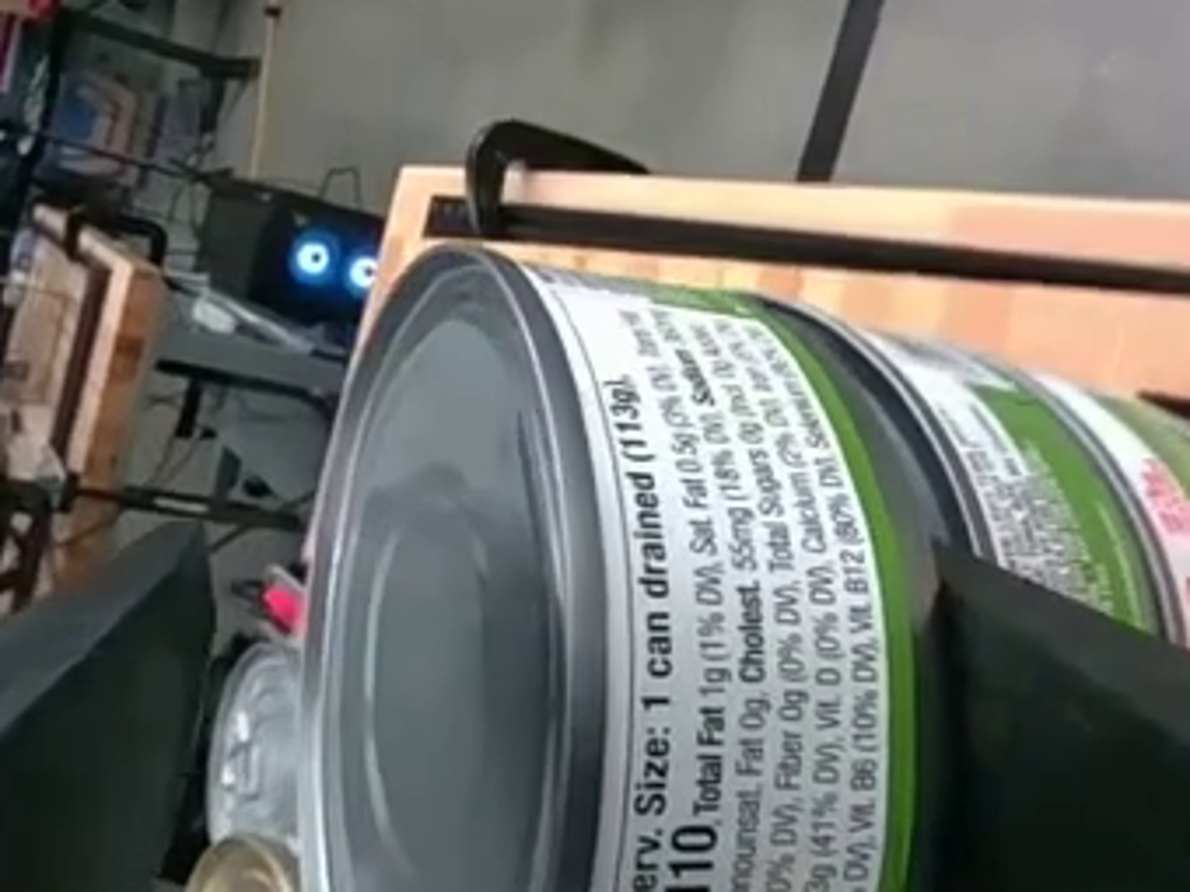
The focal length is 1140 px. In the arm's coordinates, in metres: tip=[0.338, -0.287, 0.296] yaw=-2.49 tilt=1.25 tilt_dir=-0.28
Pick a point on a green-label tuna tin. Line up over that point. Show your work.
Green-label tuna tin: at (614, 697)
Going straight down, the gripper lands at: (562, 587)
Offset right in the image ≈ 0.021 m
Offset up in the image ≈ -0.017 m
Image right, in the arm's axes = (cos(yaw), sin(yaw)) = (cos(-2.49), sin(-2.49)) = (-0.795, -0.606)
Image up, in the arm's axes = (-sin(yaw), cos(yaw)) = (0.606, -0.795)
Move = offset right * image right + offset up * image up = 0.021 * (-0.795, -0.606) + (-0.017) * (0.606, -0.795) = (-0.027, 0.001) m
New position = tip + move = (0.338, -0.287) + (-0.027, 0.001) = (0.311, -0.286) m
Distance to move = sqrt((-0.027)^2 + 0.001^2) = 0.027 m
Lined up before the move (within 0.02 m)? 0.027 >= 0.02, so no
